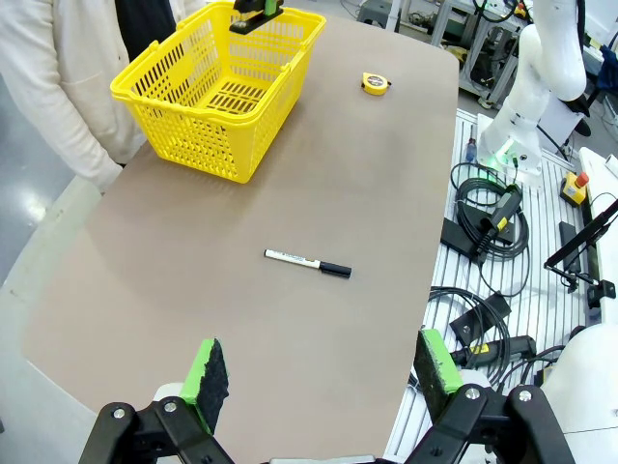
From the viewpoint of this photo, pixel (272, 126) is 0.574 metres away.
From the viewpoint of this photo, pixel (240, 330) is 0.483 metres away.
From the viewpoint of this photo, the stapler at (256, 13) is 0.556 metres away.
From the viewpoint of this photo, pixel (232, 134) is 0.455 metres away.
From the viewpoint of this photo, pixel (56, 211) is 1.534 metres away.
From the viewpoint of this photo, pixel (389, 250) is 0.568 metres away.
